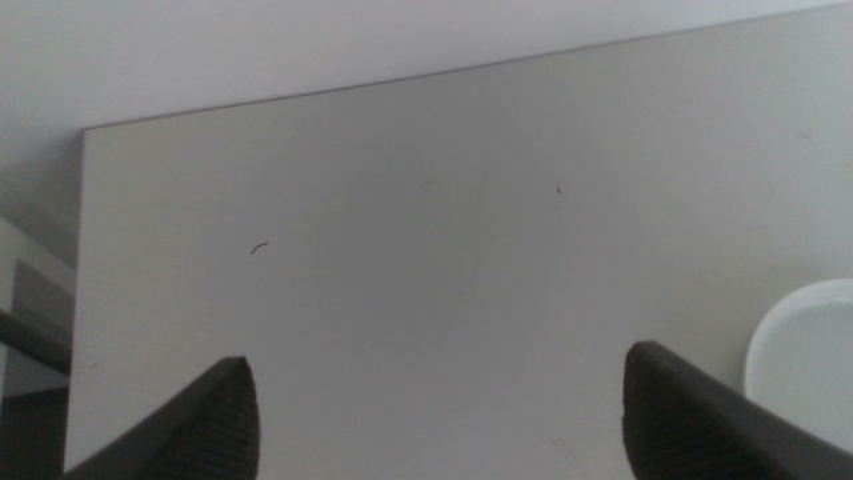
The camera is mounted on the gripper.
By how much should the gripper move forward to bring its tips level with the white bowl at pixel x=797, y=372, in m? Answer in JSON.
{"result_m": 0.264}
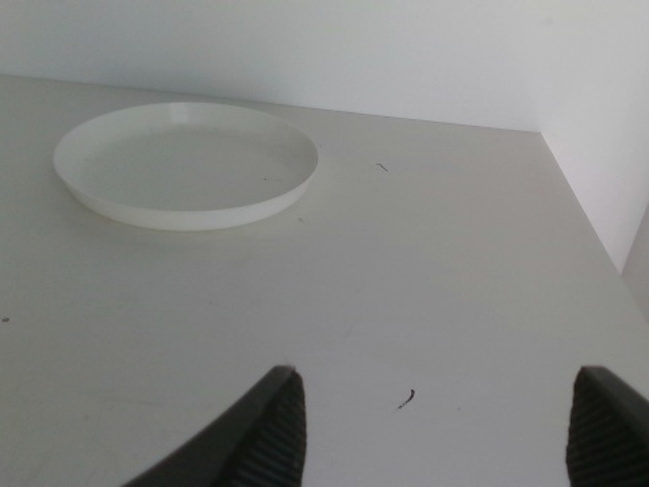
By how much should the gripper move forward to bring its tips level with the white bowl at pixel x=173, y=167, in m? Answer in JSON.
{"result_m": 0.369}
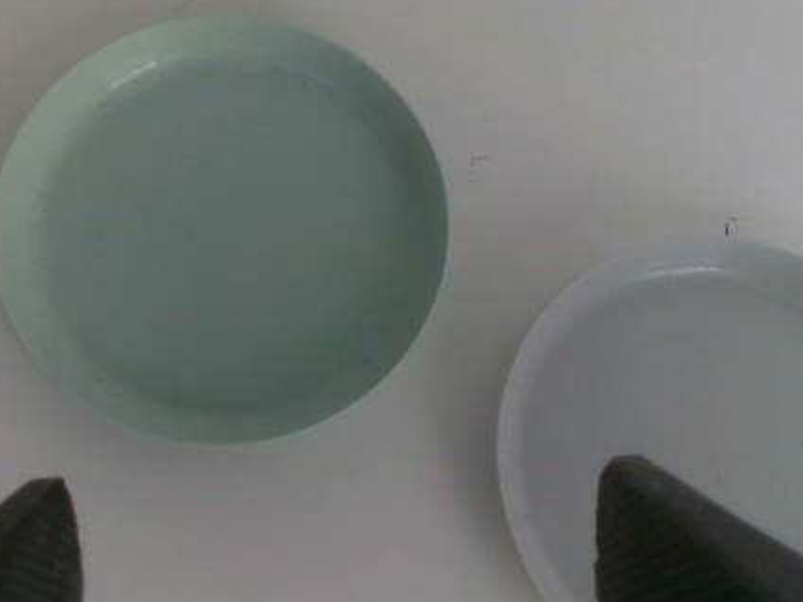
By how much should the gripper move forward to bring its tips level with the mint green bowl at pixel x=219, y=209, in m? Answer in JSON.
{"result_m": 0.269}
